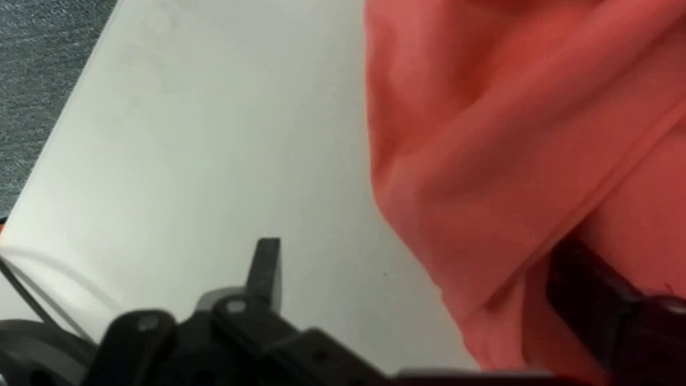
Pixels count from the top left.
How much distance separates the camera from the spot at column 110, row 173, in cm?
Its depth is about 22.6 centimeters.
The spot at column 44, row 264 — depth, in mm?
About 245 millimeters from the camera.
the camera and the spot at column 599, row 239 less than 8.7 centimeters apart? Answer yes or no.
No
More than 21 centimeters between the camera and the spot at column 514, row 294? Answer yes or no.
No
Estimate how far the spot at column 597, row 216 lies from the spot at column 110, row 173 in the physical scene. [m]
It comes to 0.194 meters.
